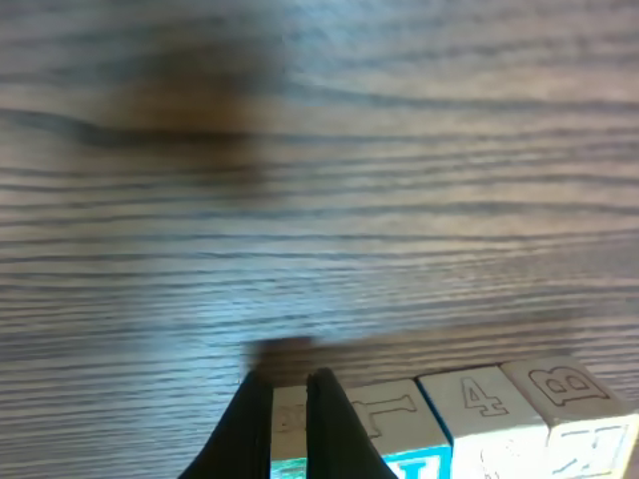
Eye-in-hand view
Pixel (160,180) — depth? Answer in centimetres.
About 11.7 cm

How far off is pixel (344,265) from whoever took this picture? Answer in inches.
About 5.4 in

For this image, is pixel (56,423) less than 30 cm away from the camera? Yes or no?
Yes

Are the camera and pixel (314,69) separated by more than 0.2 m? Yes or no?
No

